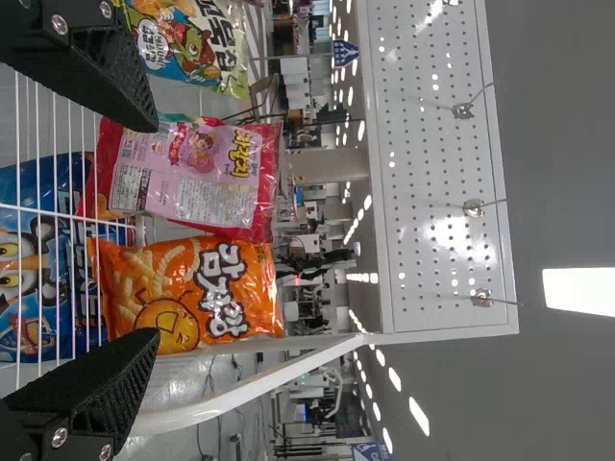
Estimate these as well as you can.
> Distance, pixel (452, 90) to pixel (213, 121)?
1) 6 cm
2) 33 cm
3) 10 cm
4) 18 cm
2
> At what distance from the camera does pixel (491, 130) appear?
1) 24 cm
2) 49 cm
2
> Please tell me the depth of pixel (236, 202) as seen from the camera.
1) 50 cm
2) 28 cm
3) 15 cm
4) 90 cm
1
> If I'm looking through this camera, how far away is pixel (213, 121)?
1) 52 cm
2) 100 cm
1
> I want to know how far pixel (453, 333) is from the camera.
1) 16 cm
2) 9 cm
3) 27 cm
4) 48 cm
4
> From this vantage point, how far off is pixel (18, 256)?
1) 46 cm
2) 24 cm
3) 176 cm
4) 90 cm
1
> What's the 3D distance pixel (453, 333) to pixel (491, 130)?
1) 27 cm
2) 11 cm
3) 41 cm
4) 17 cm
1
